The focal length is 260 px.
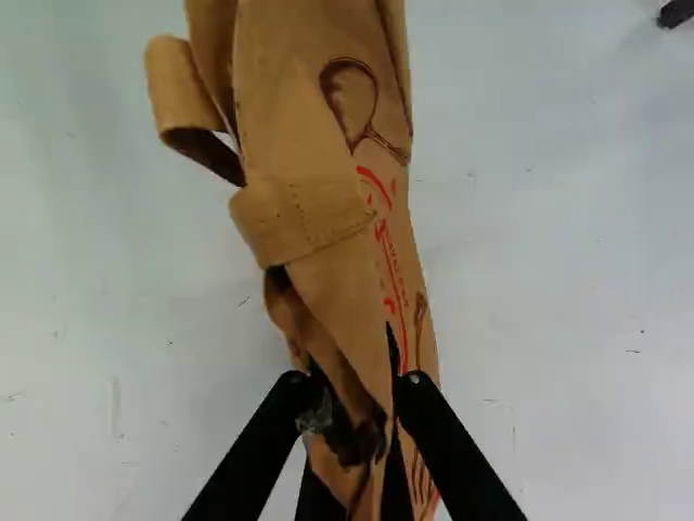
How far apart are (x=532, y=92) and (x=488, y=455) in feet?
1.877

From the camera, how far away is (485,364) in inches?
15.60

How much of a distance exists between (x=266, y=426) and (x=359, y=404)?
0.038 m

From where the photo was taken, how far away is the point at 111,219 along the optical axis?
12.22 inches

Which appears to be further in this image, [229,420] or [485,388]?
[485,388]

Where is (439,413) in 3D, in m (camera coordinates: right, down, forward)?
(0.035, 0.059, 0.108)

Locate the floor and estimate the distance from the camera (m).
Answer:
[542, 270], 0.409 m

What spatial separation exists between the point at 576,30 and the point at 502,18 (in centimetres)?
14.4

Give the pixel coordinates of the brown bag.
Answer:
(294, 121)

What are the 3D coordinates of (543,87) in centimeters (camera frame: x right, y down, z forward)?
(29.8, -29.2, 40.2)

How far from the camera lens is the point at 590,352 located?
42.8 centimetres

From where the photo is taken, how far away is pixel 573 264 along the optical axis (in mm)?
418

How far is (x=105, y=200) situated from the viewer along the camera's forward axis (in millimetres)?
309

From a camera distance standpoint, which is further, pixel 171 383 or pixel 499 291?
pixel 499 291

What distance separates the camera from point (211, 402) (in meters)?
0.333

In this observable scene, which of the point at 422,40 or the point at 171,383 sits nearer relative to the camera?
the point at 171,383

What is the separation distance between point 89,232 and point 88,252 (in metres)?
0.024

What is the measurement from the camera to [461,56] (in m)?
0.378

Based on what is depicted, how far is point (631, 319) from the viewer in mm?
441
